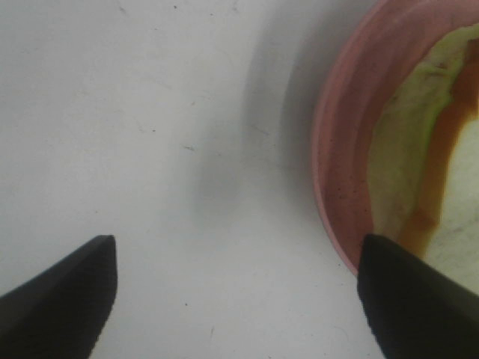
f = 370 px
> How far forward, along the gripper's axis, is the pink plate seen at (398, 31) from the tips of the jaws? (Unit: mm) Return JSON.
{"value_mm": 115}
> What two moves in the plane at right angles to the fingers would put the TCP in line with the pink plate seen at (398, 31)? (Unit: mm) Return JSON. Count right and up as positive.
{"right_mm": 89, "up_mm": 67}
